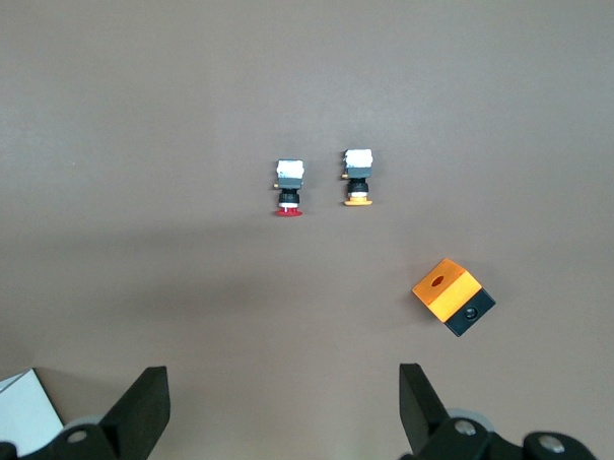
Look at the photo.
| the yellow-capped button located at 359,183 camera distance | 54 cm |
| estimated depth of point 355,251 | 58 cm |
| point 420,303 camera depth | 60 cm |
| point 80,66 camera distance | 52 cm |
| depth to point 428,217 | 58 cm |
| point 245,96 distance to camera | 54 cm |
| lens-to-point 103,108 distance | 54 cm |
